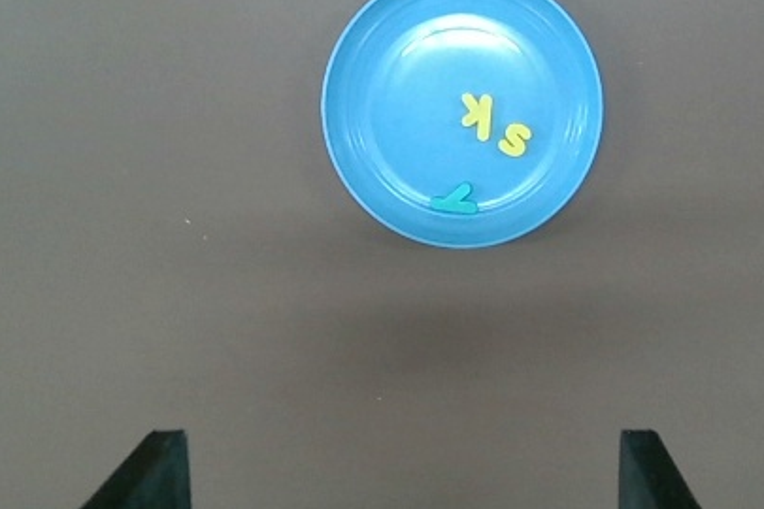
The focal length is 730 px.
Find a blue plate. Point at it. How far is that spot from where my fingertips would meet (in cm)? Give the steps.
Where the fingertips would meet: pixel (407, 446), depth ≈ 16.4 cm
Blue plate: pixel (461, 95), depth ≈ 52.8 cm
Forward = object depth − fingertip depth = 52.8 − 16.4 = 36.4 cm
Right of the fingertips ≈ 1.6 cm
Down from the fingertips ≈ -11.6 cm
Distance = √(forward² + right² + down²) = √(36.4² + 1.6² + (-11.6)²) = 38.2 cm
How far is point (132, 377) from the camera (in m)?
0.574
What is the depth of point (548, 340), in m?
0.559
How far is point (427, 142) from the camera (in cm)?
53.3
